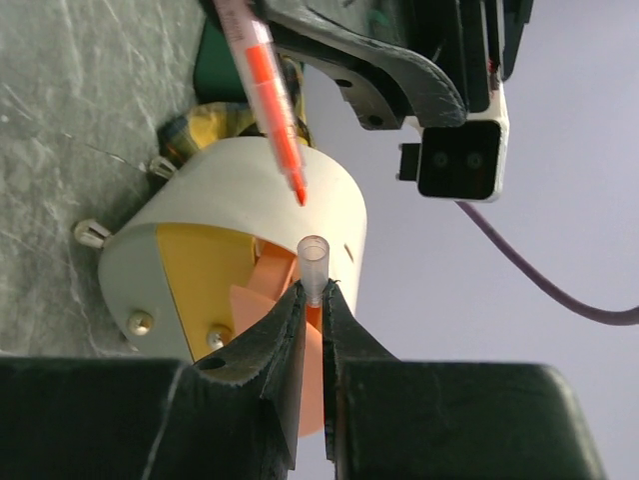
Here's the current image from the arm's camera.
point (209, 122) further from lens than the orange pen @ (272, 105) Yep
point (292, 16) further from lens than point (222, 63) Nope
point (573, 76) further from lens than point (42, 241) Yep
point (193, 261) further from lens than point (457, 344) Nope
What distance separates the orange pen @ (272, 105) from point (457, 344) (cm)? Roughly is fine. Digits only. 64
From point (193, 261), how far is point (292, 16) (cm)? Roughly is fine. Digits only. 25
